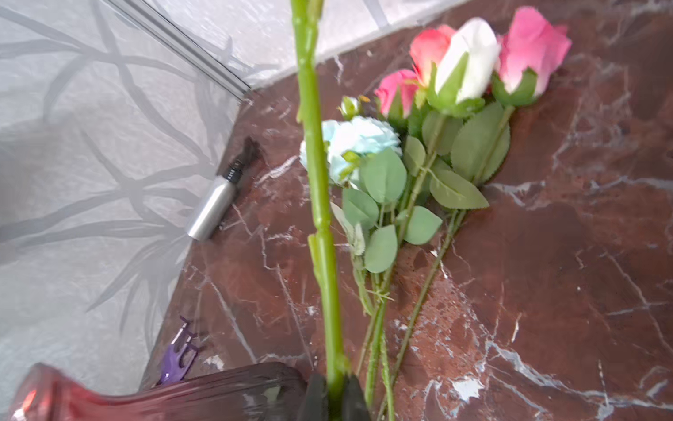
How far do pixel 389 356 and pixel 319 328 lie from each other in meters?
0.09

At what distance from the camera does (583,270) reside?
0.672ft

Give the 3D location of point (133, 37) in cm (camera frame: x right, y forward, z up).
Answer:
(-38.8, 56.8, 30.9)

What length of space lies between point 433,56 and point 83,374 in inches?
29.05

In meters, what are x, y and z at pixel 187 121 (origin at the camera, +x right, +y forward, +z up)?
(-0.326, 0.648, 0.181)

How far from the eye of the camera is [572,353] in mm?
194

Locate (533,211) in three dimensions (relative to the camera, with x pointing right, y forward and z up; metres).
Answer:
(0.153, 0.235, -0.001)

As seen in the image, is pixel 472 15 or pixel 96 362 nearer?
pixel 472 15

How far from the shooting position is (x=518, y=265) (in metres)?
0.23

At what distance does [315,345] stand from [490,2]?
39.6 cm

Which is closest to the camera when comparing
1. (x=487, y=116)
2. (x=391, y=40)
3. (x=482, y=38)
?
(x=482, y=38)

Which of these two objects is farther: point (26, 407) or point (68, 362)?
point (68, 362)

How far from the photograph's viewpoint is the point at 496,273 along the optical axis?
0.24 meters

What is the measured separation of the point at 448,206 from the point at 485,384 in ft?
0.42

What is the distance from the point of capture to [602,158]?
0.721 ft

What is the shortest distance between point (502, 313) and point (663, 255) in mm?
96

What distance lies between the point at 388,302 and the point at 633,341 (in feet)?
0.54

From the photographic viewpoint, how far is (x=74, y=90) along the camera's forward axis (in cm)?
51.0

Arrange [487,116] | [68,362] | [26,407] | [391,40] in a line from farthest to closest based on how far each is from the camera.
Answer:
[68,362] > [391,40] > [487,116] > [26,407]

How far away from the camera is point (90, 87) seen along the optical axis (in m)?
0.53

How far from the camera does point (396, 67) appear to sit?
1.275 ft

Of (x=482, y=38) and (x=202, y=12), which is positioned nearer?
(x=482, y=38)

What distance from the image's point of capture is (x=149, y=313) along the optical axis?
607 mm
